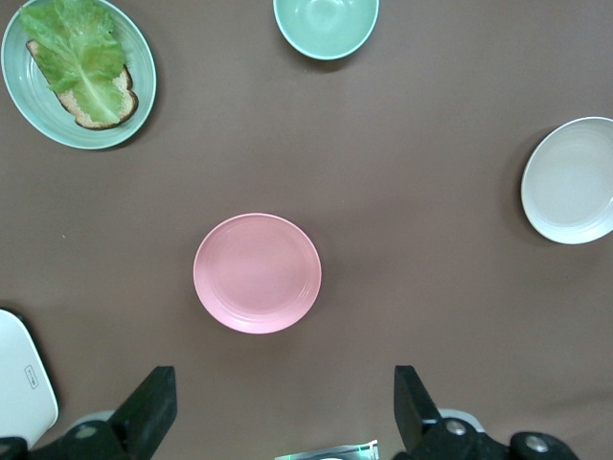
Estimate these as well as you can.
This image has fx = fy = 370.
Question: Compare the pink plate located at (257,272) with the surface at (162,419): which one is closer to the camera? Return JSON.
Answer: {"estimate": "surface at (162,419)"}

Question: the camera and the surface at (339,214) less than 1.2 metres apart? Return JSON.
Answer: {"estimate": true}

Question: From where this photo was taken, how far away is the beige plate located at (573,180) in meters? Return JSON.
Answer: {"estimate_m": 0.588}

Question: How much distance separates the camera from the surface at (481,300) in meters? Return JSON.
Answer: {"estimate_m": 0.634}

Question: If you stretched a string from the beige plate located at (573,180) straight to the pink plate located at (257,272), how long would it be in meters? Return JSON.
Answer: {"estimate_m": 0.528}

